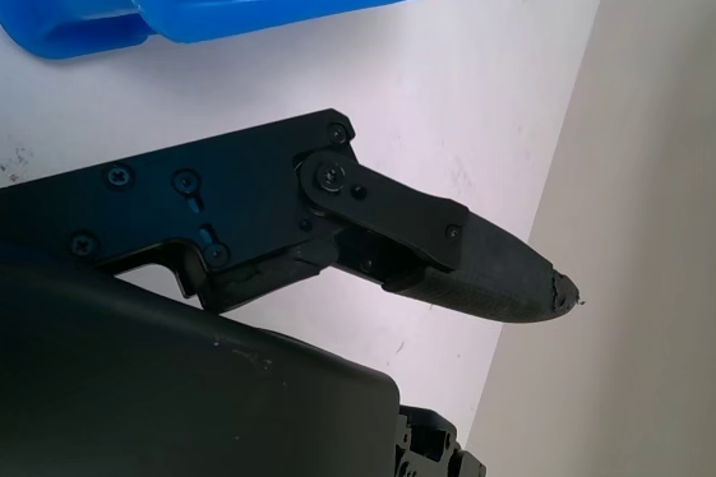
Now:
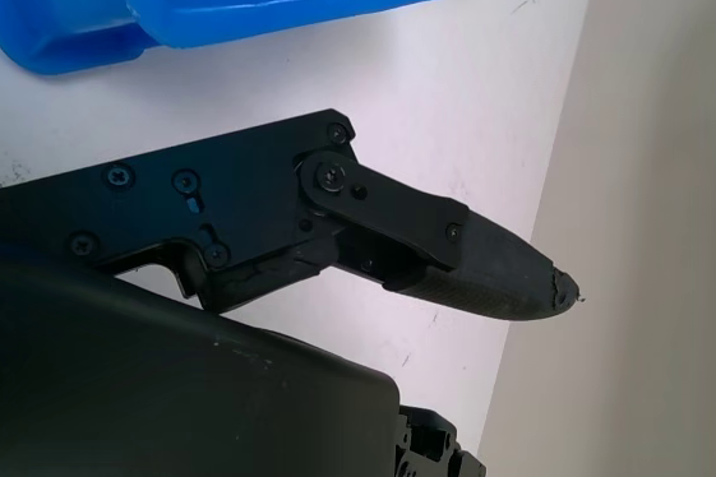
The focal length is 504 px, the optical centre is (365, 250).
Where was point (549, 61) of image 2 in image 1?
[559, 53]
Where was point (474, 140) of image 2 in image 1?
[478, 132]
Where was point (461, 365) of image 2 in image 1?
[455, 354]
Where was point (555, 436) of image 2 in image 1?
[546, 427]
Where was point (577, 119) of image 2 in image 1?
[584, 112]
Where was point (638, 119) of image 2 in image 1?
[646, 114]
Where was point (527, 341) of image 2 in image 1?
[523, 332]
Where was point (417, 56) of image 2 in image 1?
[425, 45]
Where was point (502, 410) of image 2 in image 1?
[494, 399]
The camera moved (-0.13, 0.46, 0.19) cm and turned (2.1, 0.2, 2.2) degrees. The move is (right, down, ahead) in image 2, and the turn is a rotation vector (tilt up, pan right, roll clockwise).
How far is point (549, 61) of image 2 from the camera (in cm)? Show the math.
Same point in image 1: (559, 53)
Lens distortion: small
With the camera's turn undone = (559, 53) rotated by (-2.1, -0.2, -2.2) degrees = (547, 67)
Parallax in y = 67 - 61 = 6 px, too small to triangulate
Depth ~ 59.4 cm
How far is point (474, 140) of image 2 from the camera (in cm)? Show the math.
Same point in image 1: (478, 132)
Lens distortion: small
With the camera's turn undone = (478, 132) rotated by (-2.1, -0.2, -2.2) degrees = (471, 147)
Parallax in y = 147 - 140 = 7 px, too small to triangulate
Depth ~ 43.6 cm
